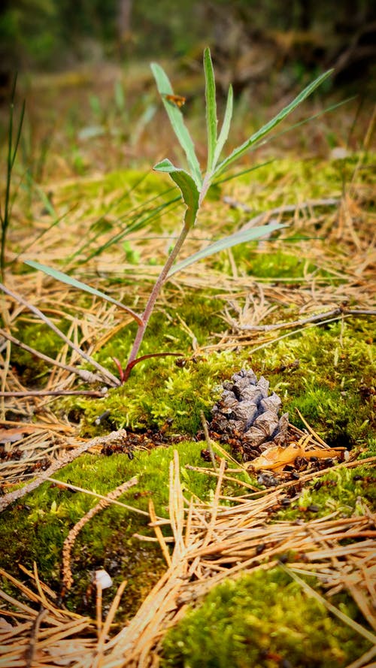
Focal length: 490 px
distance the reddish plant stem @ (154, 298) to the pine cone @ (249, 415): 2.7 inches
object width the pine cone: 1.3 inches
the narrow green leaf @ (210, 107) long side: 2.1 inches
